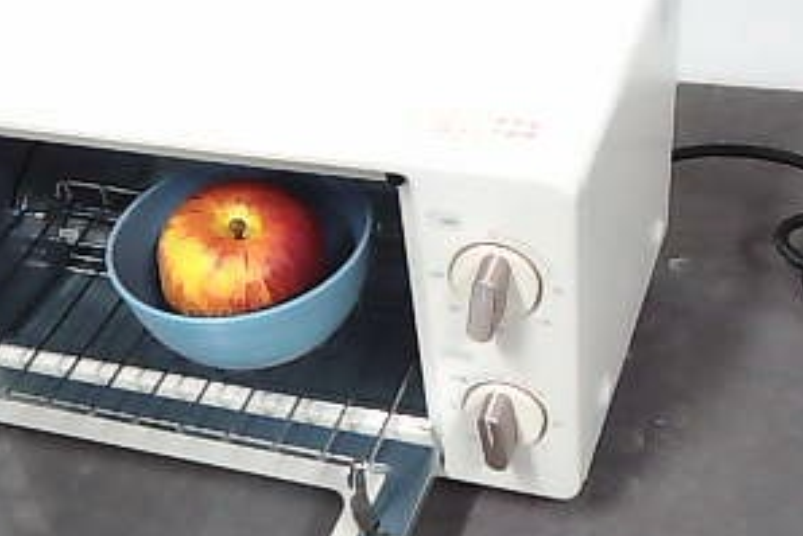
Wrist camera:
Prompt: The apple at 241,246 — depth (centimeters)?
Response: I'd estimate 51.4 centimeters.

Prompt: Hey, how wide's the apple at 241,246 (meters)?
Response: About 0.072 meters.

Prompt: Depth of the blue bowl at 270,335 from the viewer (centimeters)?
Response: About 50.6 centimeters from the camera.

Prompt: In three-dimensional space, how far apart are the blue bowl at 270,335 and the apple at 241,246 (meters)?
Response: I get 0.041 meters.

